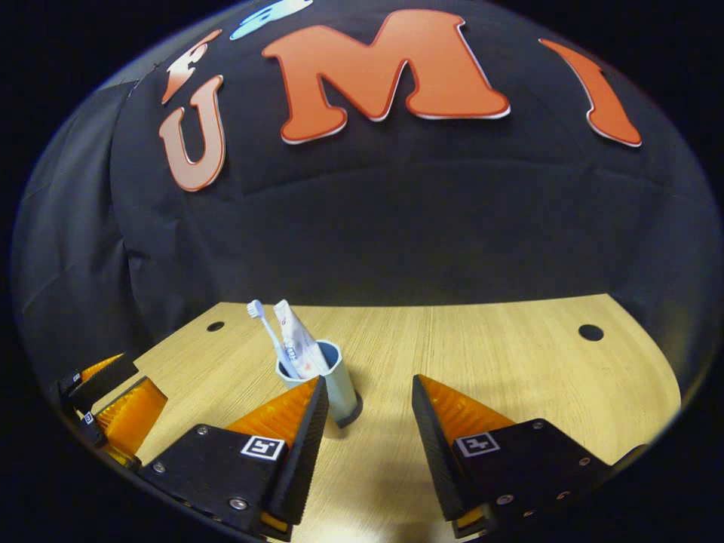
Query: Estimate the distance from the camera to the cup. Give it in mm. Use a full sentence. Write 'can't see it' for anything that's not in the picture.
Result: Relative to the camera, the cup sits at a depth of 224 mm.
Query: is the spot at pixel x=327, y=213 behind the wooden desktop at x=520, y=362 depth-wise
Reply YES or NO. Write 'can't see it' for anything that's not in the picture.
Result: YES
